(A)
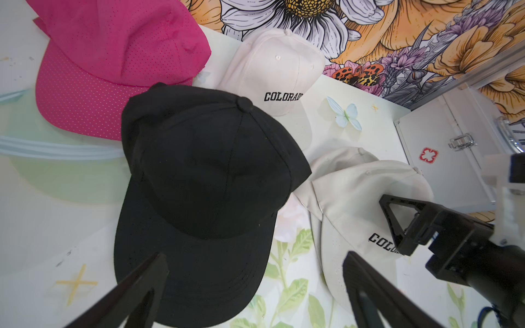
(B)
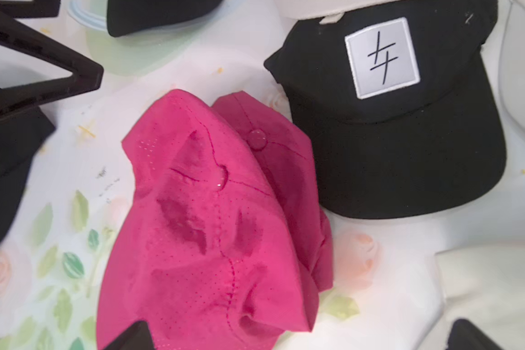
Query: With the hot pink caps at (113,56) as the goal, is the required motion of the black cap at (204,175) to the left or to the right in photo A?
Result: left
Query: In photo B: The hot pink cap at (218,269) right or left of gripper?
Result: left
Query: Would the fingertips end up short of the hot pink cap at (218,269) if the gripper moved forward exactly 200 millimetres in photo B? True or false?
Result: false
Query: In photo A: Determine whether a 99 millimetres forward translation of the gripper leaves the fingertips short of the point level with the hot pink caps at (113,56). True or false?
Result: true
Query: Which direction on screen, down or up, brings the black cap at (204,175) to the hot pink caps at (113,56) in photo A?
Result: up
